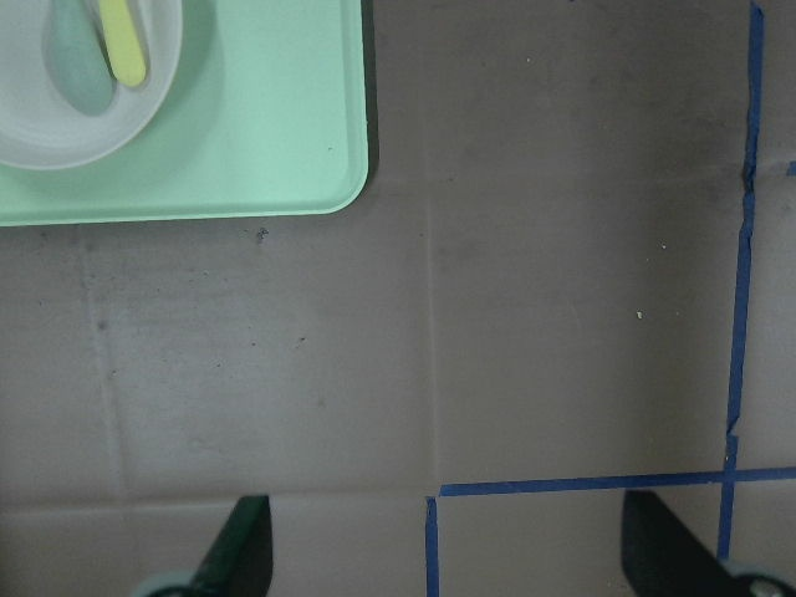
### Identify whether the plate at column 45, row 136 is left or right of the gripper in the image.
left

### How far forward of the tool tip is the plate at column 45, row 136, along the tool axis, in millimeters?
255

